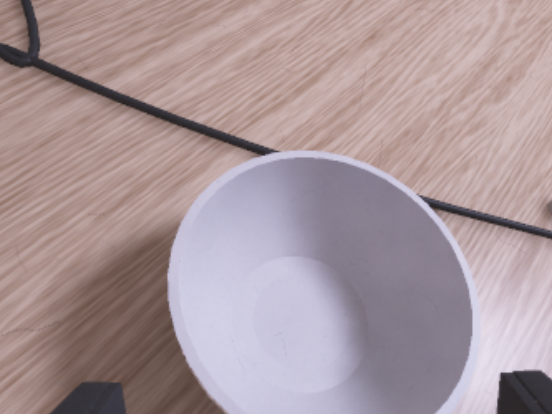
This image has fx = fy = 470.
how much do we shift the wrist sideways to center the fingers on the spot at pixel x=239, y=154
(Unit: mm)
Left: 30mm
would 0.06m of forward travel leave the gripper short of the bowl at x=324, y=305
Yes
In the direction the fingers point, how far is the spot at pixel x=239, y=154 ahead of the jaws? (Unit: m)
0.136m
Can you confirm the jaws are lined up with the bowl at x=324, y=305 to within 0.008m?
No
